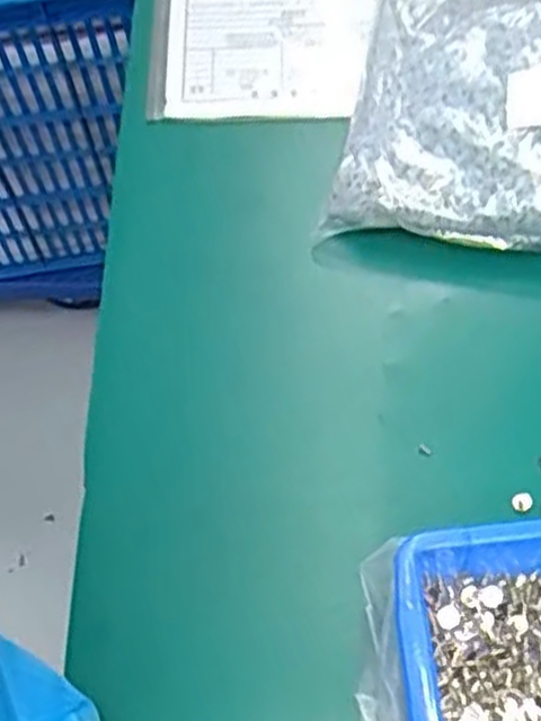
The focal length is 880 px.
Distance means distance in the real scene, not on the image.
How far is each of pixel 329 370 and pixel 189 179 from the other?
131mm

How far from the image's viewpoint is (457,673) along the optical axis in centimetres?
31.4

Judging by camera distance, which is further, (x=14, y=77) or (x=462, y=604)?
(x=14, y=77)

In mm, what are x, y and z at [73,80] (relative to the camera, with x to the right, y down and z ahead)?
(-197, -281, 974)

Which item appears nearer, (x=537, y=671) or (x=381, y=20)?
(x=537, y=671)

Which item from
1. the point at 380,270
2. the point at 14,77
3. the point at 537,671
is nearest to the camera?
the point at 537,671

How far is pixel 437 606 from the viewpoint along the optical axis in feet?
1.06

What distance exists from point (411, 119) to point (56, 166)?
2.276 ft

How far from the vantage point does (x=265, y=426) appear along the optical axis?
0.41 metres

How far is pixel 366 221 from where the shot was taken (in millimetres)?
439

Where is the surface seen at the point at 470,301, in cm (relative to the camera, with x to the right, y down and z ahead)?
(9.6, -2.7, 42.1)

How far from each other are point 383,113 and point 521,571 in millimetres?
240

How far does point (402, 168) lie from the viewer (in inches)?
17.09

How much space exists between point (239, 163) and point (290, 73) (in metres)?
0.08

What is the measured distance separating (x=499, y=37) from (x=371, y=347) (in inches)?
6.69

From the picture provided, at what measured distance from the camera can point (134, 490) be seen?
38.5 cm

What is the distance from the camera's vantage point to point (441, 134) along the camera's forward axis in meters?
0.44

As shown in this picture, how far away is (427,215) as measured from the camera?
1.400 feet

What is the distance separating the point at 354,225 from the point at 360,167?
2.8 centimetres

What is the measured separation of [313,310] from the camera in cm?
43.2

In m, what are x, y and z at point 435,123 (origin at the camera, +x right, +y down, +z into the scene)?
(0.082, -0.114, 0.441)

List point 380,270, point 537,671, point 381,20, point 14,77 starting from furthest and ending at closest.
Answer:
point 14,77
point 381,20
point 380,270
point 537,671

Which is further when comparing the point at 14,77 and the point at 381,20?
the point at 14,77
